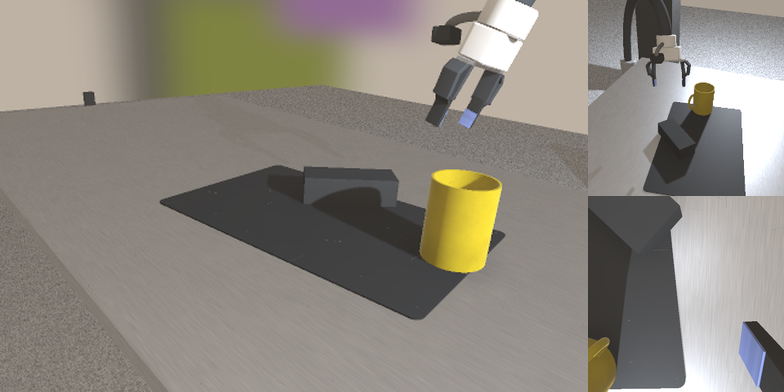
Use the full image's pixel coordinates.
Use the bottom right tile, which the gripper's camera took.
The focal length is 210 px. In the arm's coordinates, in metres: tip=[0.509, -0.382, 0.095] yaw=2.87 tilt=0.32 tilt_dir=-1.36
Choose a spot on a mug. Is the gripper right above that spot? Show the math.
Mug: at (589, 375)
Spot straight below the gripper: (672, 300)
Offset right in the image ≈ -0.085 m
Offset up in the image ≈ -0.071 m
Image right, in the arm's axes = (cos(yaw), sin(yaw)) = (cos(2.87), sin(2.87)) = (-0.963, 0.268)
Image up, in the arm's axes = (-sin(yaw), cos(yaw)) = (-0.268, -0.963)
Move = offset right × image right + offset up × image up = -0.085 × (-0.963, 0.268) + (-0.071) × (-0.268, -0.963) = (0.101, 0.046) m
Goal = tip + move = (0.509, -0.382) + (0.101, 0.046) = (0.610, -0.336) m
Length of the move = √(0.101² + 0.046²) = 0.111 m
Lined up (within 0.02 m)? 0.111 ≥ 0.02, so no
